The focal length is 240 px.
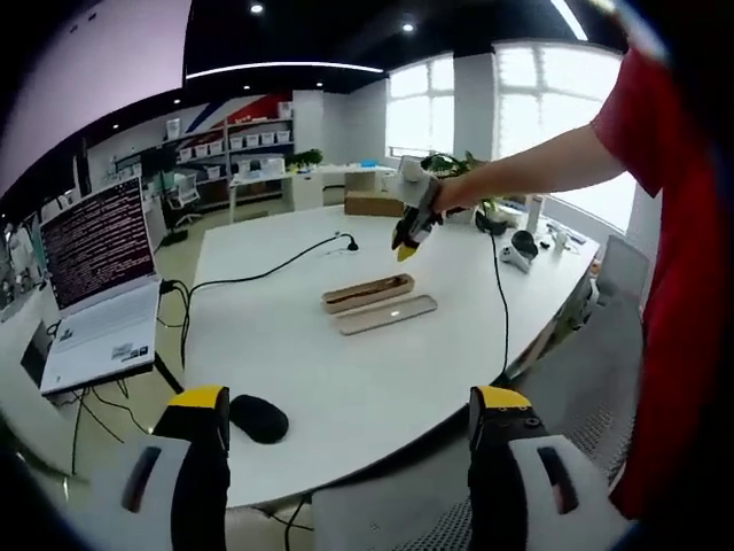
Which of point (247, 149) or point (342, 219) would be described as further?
point (247, 149)

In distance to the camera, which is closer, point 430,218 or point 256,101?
point 430,218

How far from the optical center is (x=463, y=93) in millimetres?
2260

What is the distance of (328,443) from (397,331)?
26.8 centimetres

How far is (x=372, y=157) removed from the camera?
4433 mm

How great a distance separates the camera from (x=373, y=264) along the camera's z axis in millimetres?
734

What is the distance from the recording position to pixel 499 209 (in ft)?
3.594

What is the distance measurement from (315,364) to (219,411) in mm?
350

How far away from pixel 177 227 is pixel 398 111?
4.229 metres

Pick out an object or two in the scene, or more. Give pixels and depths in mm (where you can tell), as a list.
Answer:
- lid (384, 313): 535 mm
- black mouse (262, 418): 281 mm
- case (367, 293): 575 mm
- laptop (98, 287)

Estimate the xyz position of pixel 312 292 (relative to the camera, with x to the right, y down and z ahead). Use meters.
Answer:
(-0.124, 0.035, 0.604)

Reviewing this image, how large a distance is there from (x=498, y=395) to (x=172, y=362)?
1.731m

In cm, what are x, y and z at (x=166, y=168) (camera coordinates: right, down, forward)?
(-306.6, -173.2, 258.6)

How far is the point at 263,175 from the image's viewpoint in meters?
2.591

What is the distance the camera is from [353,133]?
185.30 inches

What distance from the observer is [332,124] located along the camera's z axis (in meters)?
4.568

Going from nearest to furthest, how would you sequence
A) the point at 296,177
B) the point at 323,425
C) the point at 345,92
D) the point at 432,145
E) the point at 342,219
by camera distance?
1. the point at 323,425
2. the point at 342,219
3. the point at 296,177
4. the point at 432,145
5. the point at 345,92

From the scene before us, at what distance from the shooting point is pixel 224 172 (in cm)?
373.6
